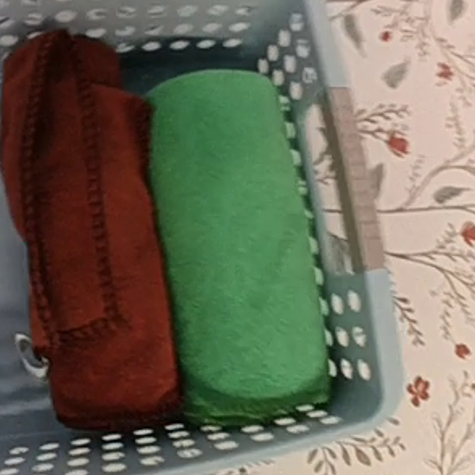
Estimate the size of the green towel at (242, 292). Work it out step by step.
Physical size ≈ 15.2 cm
Opposite edges: (210, 71), (262, 420)
Size in the image = √((262 − 210)² + (420 − 71)²) = 353 px
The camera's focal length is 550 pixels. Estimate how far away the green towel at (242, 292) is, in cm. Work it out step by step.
Distance from the camera = focal length × physical size / size in the image = 550 × 15.2 / 353 = 23.7 cm
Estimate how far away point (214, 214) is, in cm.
22.6
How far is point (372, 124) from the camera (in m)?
0.325
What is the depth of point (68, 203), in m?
0.212
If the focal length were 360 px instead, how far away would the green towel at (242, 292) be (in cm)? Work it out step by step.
Distance from the camera = focal length × physical size / size in the image = 360 × 15.2 / 353 = 15.5 cm
